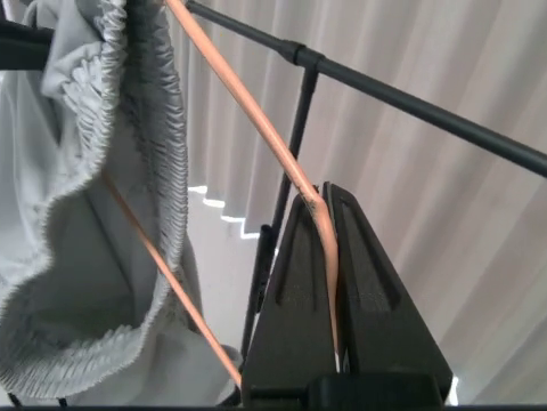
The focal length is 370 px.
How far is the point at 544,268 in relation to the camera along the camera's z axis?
1.033 m

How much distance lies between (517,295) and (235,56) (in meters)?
1.391

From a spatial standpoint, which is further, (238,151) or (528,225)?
(238,151)

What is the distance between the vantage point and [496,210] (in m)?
1.080

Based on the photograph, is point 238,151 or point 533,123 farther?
point 238,151

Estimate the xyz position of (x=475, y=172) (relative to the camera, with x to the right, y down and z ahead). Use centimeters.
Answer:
(61.9, -9.9, 109.1)

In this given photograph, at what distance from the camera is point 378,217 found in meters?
1.384

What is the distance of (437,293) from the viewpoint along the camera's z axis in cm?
131.2

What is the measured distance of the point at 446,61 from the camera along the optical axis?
1055mm

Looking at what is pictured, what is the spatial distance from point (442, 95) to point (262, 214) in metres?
1.041

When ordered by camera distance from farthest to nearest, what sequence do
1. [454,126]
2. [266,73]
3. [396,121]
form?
[266,73] → [396,121] → [454,126]

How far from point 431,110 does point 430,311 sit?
41.84 inches

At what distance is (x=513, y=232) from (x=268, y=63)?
1.081 m

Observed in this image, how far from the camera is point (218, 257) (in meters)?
1.777

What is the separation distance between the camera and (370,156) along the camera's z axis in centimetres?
133.8

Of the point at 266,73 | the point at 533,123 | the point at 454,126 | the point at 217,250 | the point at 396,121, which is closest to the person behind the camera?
the point at 454,126

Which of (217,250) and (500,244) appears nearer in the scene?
(500,244)

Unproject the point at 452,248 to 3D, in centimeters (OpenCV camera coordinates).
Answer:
(61.3, 14.6, 122.0)

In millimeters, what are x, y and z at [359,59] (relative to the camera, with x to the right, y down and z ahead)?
(293, -492, 1231)

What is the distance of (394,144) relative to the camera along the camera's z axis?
4.101 ft

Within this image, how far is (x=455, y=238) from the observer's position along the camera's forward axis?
1.205 m

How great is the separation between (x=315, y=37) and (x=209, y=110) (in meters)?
0.725

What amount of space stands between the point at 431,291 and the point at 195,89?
144.2 cm
